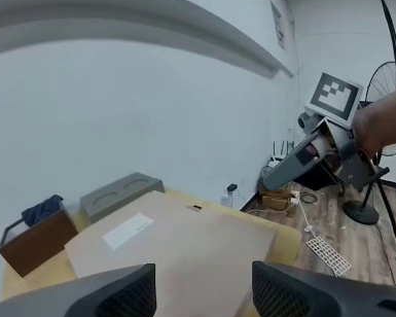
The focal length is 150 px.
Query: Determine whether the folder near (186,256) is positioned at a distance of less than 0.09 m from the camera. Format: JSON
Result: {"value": false}
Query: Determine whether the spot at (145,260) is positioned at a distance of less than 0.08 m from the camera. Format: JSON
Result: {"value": false}
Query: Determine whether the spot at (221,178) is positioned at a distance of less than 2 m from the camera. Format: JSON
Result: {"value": true}
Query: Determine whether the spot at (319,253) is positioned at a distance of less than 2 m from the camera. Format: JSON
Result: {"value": true}
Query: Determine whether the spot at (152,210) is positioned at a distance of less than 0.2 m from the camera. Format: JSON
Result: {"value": false}
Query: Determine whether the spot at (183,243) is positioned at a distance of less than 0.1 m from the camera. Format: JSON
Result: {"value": false}
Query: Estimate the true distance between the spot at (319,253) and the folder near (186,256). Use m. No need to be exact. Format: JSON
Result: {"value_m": 1.26}
